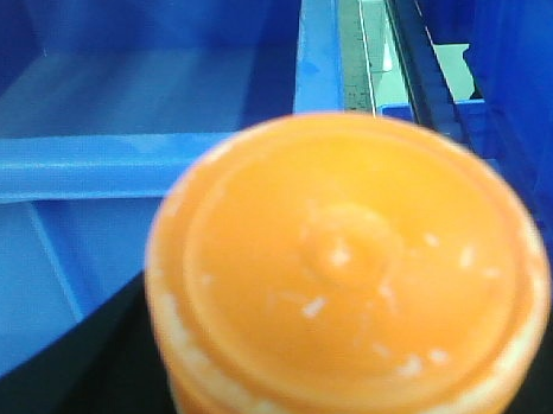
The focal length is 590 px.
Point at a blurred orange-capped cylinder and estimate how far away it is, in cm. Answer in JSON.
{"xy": [347, 256], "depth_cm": 7.5}
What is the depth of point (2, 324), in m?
0.240
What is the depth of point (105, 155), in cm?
19.5
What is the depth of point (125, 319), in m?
0.090
